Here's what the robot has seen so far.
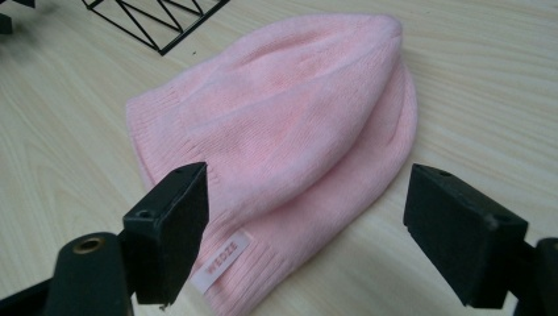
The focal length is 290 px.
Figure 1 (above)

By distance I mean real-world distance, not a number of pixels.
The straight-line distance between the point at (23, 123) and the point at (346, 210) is 34.2 centimetres.
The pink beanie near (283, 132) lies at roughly 18.5 centimetres from the camera.
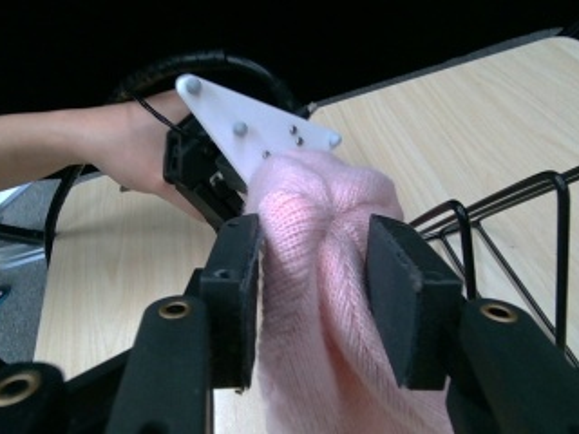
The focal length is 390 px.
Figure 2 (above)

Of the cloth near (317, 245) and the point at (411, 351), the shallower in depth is the point at (411, 351).
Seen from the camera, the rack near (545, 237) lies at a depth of 30.9 centimetres.
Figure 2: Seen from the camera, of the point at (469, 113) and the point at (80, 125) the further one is the point at (469, 113).
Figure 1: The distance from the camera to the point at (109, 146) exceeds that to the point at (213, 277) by 10.5 centimetres.
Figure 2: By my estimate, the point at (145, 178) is 26.0 centimetres from the camera.
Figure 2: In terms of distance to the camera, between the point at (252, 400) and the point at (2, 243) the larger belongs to the point at (2, 243).
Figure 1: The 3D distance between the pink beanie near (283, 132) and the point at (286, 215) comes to 5.3 centimetres.
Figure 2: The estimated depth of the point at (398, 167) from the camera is 37.3 centimetres.
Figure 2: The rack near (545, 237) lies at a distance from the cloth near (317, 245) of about 28.6 centimetres.
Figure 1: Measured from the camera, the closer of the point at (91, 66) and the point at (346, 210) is the point at (346, 210).
